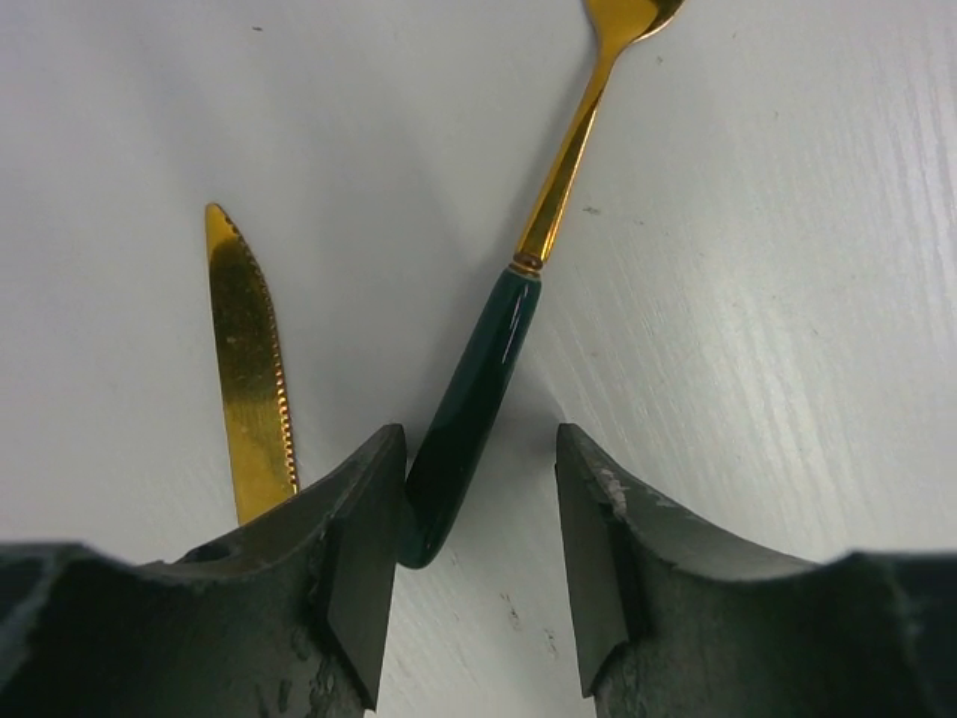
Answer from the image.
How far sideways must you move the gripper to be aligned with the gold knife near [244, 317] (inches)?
2.1 in to the left, approximately.
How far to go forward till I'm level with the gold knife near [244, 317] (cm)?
Close to 1.3 cm.
